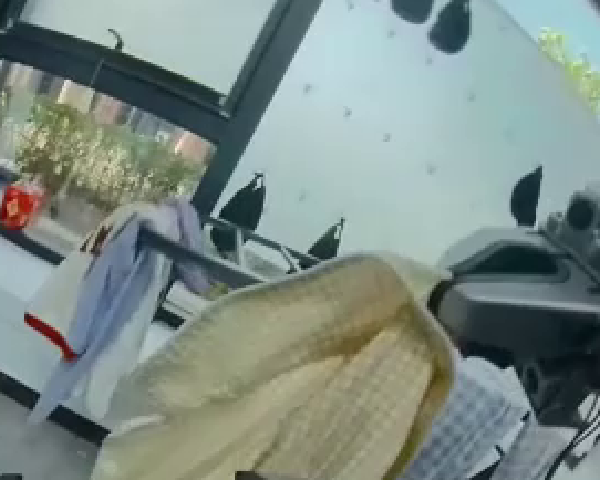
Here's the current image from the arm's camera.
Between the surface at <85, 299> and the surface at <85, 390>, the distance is 18 cm.
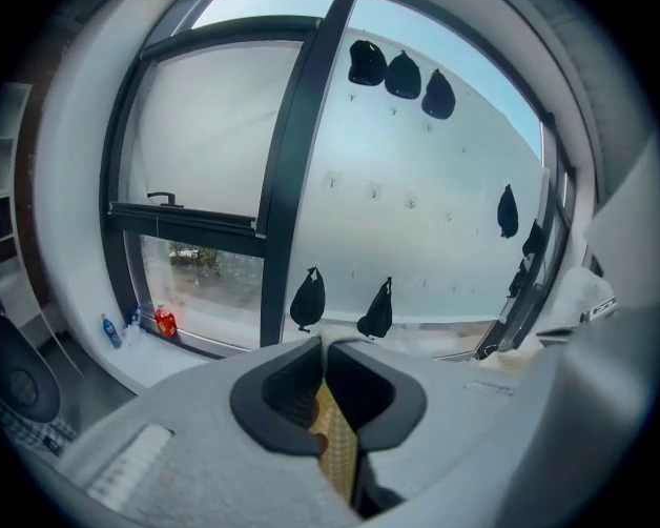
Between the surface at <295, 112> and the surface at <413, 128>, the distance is 42 cm.
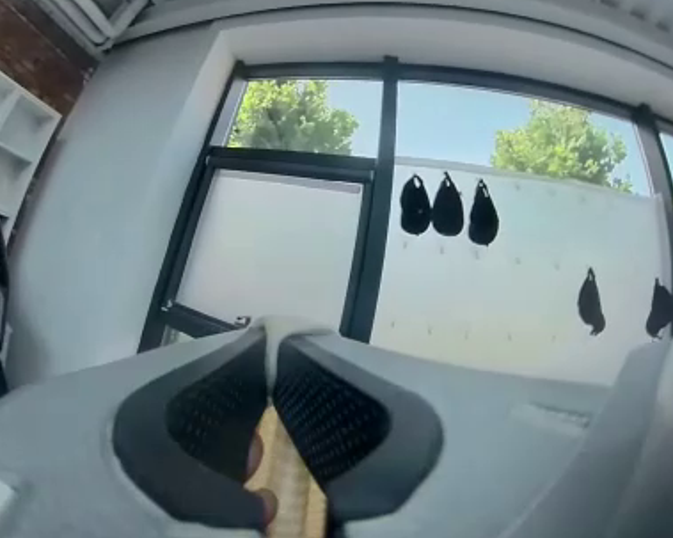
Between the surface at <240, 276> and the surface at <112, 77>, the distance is 160 cm.
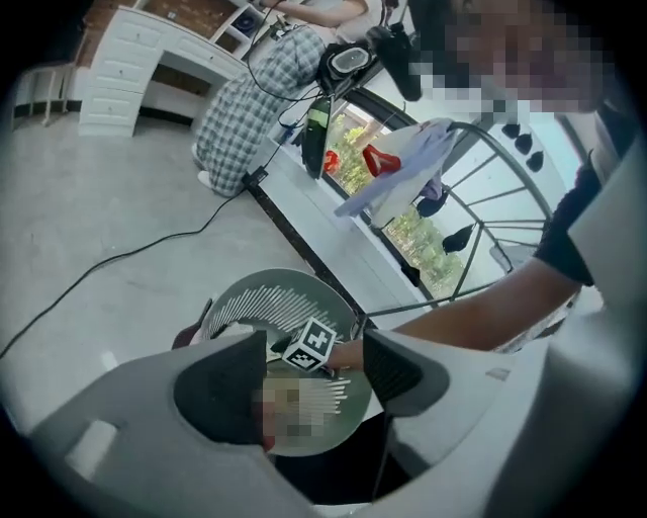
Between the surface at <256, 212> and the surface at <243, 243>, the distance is 32 cm.
